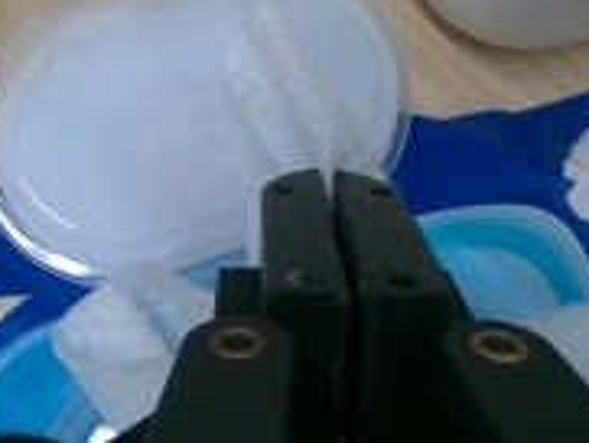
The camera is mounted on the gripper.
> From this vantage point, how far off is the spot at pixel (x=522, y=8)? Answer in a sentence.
The camera is separated from the spot at pixel (x=522, y=8) by 17.5 centimeters.
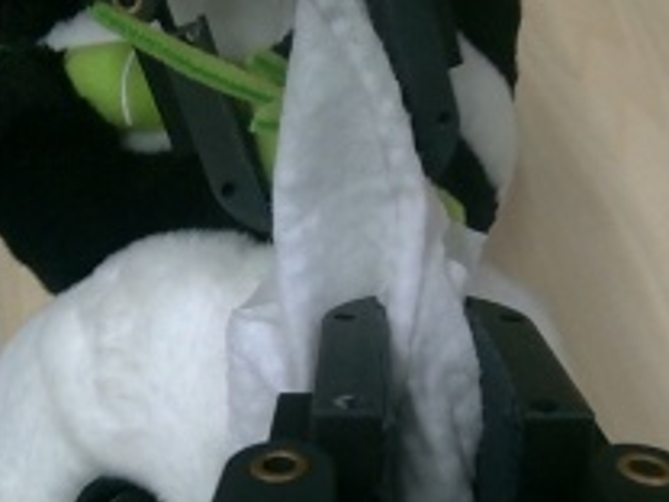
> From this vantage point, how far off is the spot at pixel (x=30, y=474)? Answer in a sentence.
The camera is separated from the spot at pixel (x=30, y=474) by 12.7 centimeters.
